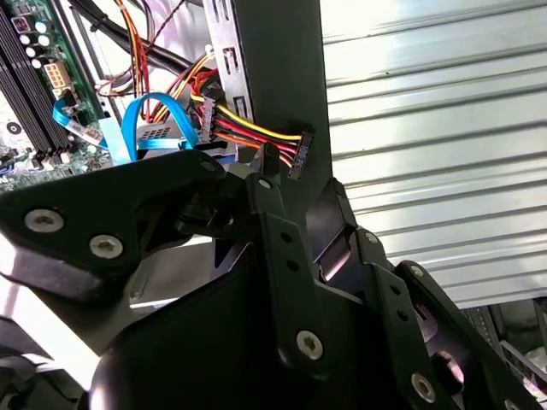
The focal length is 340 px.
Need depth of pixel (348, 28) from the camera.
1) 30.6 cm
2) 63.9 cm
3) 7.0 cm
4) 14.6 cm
1)
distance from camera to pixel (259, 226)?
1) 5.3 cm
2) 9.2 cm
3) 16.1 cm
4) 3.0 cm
2)
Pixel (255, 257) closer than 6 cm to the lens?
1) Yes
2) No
2)
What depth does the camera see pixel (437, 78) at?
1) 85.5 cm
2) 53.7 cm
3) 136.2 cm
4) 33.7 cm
4)
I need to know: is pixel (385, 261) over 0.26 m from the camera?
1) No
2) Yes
1)
